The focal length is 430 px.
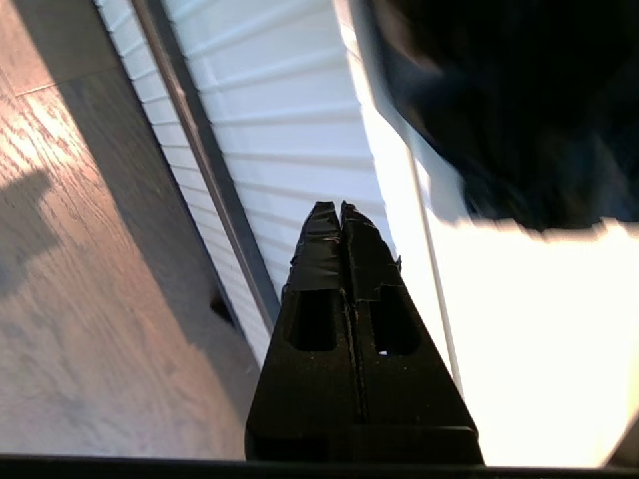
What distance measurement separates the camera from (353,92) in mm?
166

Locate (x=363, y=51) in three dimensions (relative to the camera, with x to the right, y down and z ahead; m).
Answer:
(0.016, -0.070, 0.159)

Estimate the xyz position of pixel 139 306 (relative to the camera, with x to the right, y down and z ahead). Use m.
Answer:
(-0.234, 0.086, 0.545)

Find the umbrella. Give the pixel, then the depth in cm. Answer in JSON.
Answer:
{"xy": [536, 100], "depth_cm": 14.0}

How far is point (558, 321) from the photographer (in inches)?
12.25

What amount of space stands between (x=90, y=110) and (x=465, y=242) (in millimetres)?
439

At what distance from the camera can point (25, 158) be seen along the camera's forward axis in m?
0.440

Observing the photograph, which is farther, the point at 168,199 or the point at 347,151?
the point at 168,199

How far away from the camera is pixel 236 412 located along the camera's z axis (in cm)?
67.3

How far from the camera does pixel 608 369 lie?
0.394 m

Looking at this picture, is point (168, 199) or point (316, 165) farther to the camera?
point (168, 199)

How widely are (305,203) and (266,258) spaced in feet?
0.313

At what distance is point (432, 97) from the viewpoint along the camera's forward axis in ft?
0.504

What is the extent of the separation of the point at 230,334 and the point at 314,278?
57.0 centimetres

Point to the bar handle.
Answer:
[206,167]

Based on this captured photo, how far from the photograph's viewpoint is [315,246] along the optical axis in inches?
4.37

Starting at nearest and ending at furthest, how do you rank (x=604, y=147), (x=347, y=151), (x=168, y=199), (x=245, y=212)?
(x=604, y=147), (x=347, y=151), (x=245, y=212), (x=168, y=199)

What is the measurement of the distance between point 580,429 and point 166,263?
0.485m

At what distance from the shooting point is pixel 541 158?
147 mm
